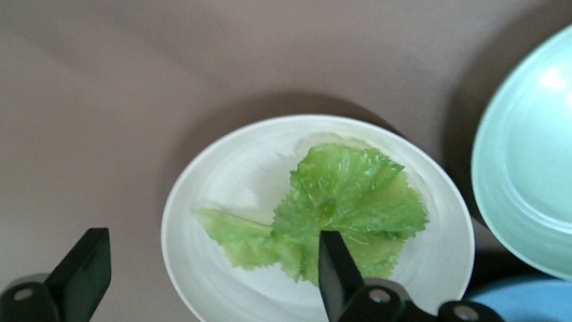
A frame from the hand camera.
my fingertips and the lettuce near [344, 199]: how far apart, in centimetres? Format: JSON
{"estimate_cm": 15.3}
